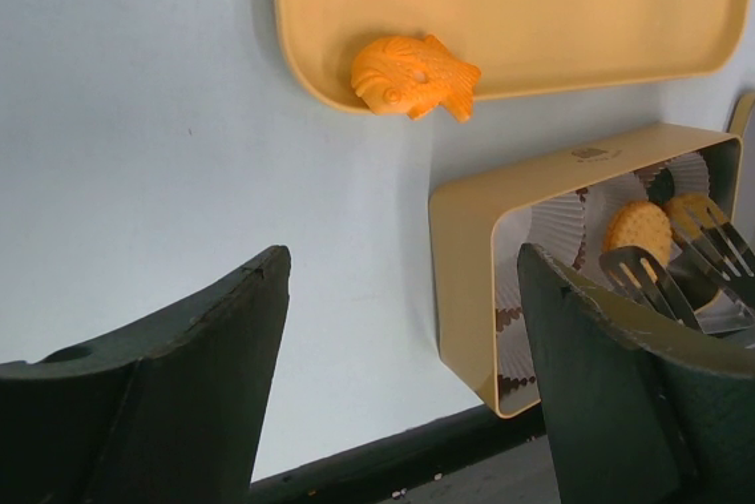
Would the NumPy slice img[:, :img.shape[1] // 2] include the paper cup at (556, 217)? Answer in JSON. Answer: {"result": "no"}
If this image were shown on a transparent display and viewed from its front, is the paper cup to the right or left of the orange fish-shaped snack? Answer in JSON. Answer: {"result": "right"}
